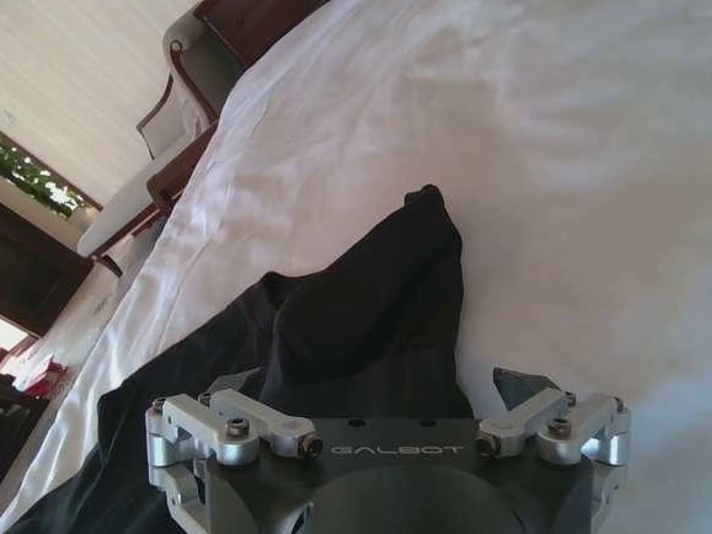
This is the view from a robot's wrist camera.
> distance from camera to the black cloth at pixel <375, 302>? I need it in inches. Leave out the unit.
11.3
> What's the distance to point <406, 73> from the camera position? I need it in inches. Leave out the unit.
21.6
> Depth check: is point <676, 111> in front of point <341, 55> from the camera's point of view? Return a boolean.
true
> Is point <530, 346> set back farther from the camera than point <106, 126>? Return a boolean.
false
> Is point <461, 351> less than 20 in from the camera? Return a boolean.
true
